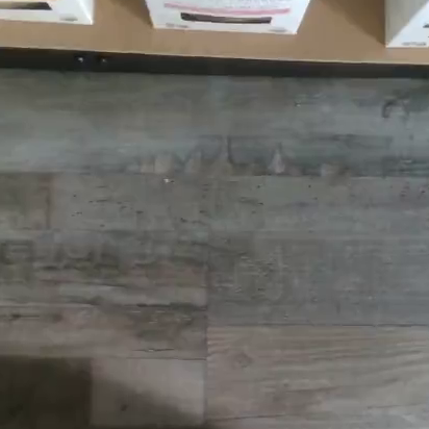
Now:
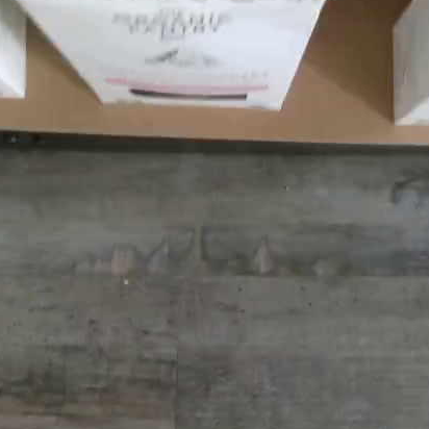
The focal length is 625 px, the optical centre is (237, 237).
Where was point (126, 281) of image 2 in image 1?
[167, 180]
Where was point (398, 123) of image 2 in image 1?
[388, 45]
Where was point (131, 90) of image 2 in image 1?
[182, 13]
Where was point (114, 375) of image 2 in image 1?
[157, 254]
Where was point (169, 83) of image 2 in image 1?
[213, 7]
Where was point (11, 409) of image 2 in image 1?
[77, 281]
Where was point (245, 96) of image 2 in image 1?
[270, 19]
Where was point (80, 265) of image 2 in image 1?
[130, 166]
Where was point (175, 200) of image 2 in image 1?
[206, 113]
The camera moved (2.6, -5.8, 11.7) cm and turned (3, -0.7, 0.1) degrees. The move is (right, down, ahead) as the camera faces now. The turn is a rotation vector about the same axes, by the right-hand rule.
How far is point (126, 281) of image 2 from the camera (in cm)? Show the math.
In image 1: (167, 180)
Lens distortion: small
With the camera's turn undone = (167, 180) rotated by (-3, 0.7, -0.1) degrees = (175, 213)
Parallax in y = 213 − 281 = -68 px
Pixels from centre = 213 − 237 = -24 px
Depth = (focal length × move down − pixels from centre × move ahead) / parallax = (625 × (-5.8) − (-24) × 11.7) / (-68) = (-3625 − (-280.8)) / (-68) = -3344.2 / (-68) = 49.2 cm
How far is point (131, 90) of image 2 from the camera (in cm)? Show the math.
In image 1: (182, 13)
Lens distortion: small
With the camera's turn undone = (182, 13) rotated by (-3, 0.7, -0.1) degrees = (190, 50)
Parallax in x = 190 − 131 = 59 px
Pixels from centre = 190 − 237 = -47 px
Depth = (focal length × move right − pixels from centre × move ahead) / parallax = (625 × 2.6 − (-47) × 11.7) / 59 = (1625 − (-549.9)) / 59 = 2174.9 / 59 = 36.9 cm
